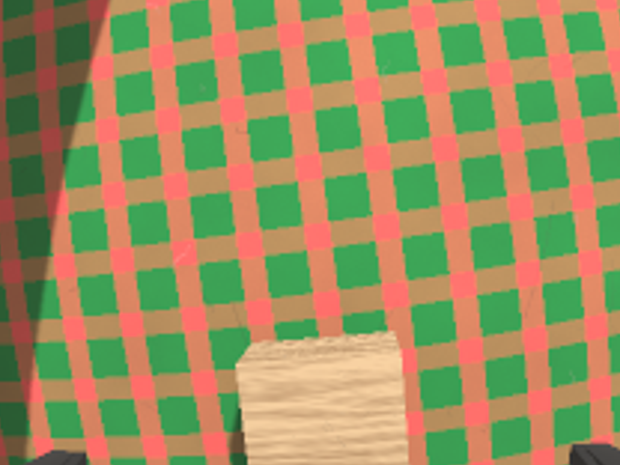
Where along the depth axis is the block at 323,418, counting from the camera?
197 millimetres
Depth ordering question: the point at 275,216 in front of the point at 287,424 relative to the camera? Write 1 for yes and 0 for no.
0
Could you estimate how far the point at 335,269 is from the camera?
229 millimetres
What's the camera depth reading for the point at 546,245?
223 millimetres
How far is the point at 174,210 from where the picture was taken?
232 millimetres
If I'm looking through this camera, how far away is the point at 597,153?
220 millimetres
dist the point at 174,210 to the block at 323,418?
94 millimetres
